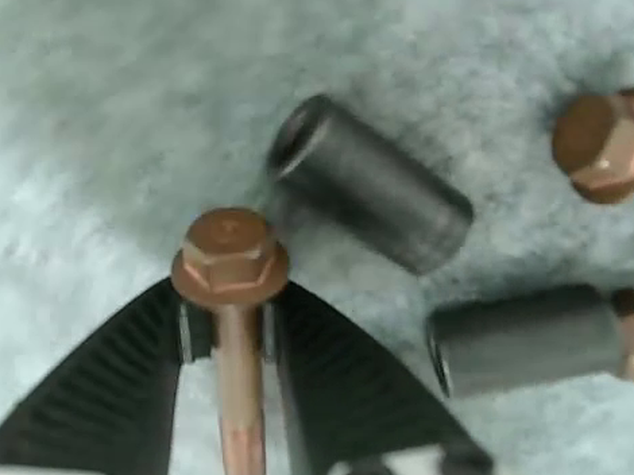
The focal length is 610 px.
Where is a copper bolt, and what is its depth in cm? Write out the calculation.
Pixel: (618, 145)
Edge pixels: (622, 90), (627, 198)
Size in the image = √((627 − 622)² + (198 − 90)²) = 108 px
Real size ≈ 1.8 cm
Distance = focal length × real size / size in the image = 610 × 1.8 / 108 = 10.2 cm
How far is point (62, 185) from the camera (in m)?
0.12
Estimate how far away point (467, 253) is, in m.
0.13
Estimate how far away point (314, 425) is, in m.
0.09
